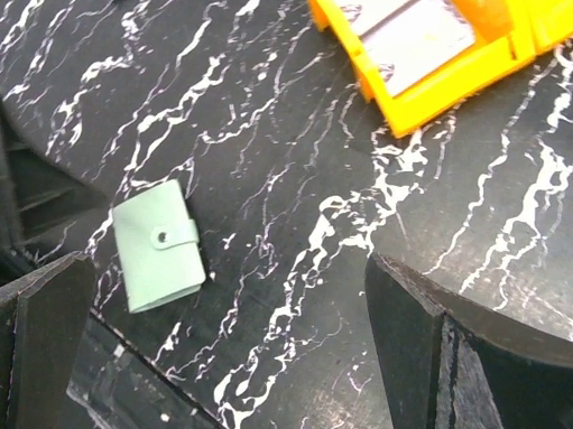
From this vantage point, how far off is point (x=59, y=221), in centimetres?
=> approximately 32.8 centimetres
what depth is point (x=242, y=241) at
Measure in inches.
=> approximately 17.3 inches
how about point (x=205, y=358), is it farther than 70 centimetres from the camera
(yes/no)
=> no
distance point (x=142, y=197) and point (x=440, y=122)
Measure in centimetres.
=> approximately 28.2 centimetres
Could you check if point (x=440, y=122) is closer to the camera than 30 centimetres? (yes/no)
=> no
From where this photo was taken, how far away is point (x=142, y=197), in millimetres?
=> approximately 470 millimetres
